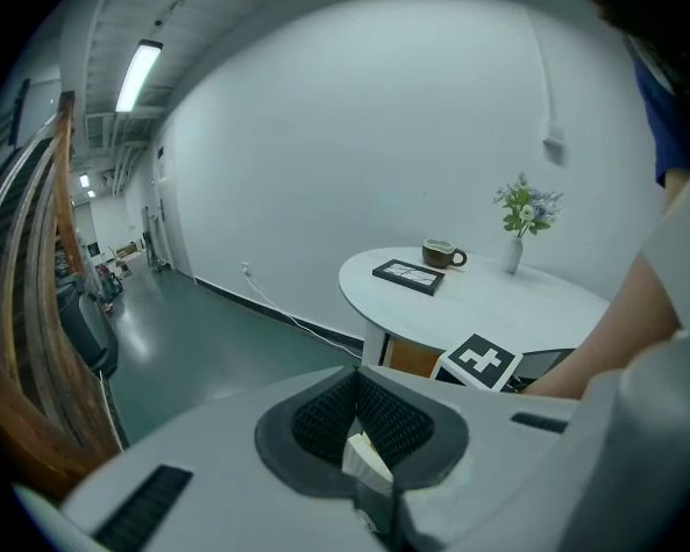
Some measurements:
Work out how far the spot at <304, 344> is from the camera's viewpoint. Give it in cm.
The spot at <304, 344> sits about 115.1 cm away.

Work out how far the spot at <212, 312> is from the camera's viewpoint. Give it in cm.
The spot at <212, 312> sits about 138.9 cm away.

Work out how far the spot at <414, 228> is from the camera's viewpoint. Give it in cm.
The spot at <414, 228> sits about 71.3 cm away.

